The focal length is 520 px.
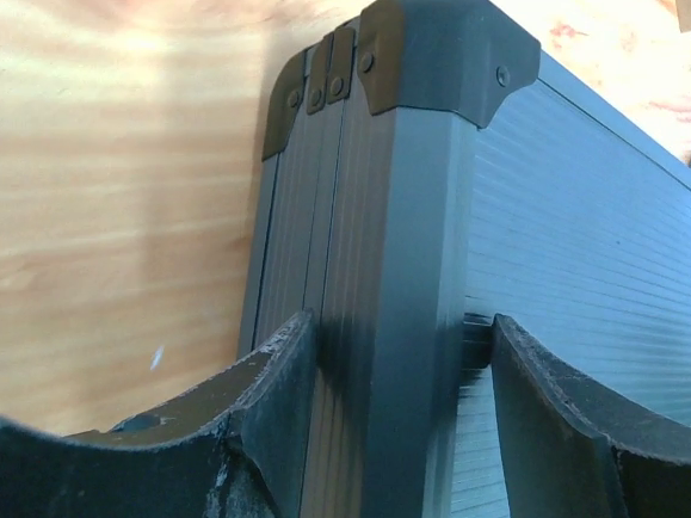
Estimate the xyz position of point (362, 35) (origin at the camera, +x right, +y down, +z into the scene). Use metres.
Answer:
(0.005, -0.065, 0.152)

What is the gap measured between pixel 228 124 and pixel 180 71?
0.024 metres

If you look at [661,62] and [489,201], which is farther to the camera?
[661,62]

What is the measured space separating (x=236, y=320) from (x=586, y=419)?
0.500 ft

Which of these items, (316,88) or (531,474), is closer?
(531,474)

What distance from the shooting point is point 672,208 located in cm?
22.1

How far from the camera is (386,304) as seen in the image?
4.73 inches

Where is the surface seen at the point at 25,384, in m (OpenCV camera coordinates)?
(-0.092, 0.037, 0.161)

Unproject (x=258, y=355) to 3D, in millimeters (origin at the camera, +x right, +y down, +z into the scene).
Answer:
(-18, 20, 111)

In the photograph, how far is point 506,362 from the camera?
0.113 m

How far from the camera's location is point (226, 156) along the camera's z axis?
205mm

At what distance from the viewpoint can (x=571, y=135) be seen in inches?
6.70

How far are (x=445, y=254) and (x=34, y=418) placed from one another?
12.9cm

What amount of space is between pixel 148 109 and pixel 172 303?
0.224ft

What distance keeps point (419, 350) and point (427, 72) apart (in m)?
0.072

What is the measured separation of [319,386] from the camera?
136 millimetres

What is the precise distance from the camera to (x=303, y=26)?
229 mm

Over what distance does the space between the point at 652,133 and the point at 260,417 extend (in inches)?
19.66

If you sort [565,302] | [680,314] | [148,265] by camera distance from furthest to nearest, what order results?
[680,314], [148,265], [565,302]

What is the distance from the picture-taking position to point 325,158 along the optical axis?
0.523 ft

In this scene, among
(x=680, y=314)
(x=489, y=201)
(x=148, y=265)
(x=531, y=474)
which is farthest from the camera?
(x=680, y=314)

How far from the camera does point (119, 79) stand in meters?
0.185

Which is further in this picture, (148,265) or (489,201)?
(148,265)
